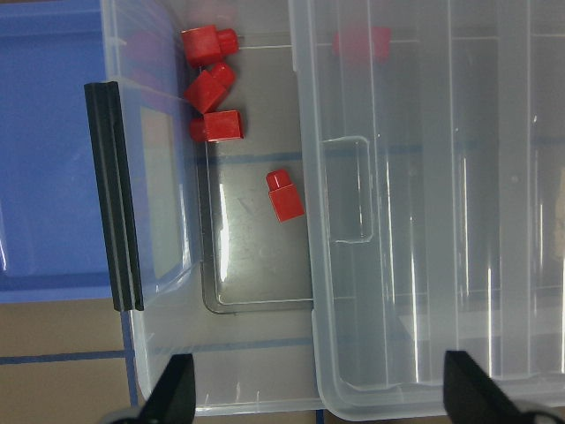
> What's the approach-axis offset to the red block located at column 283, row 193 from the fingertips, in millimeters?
That'd be 310 millimeters.
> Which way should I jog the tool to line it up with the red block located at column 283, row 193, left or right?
Left, that's it.
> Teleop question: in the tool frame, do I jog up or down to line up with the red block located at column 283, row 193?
It's up.
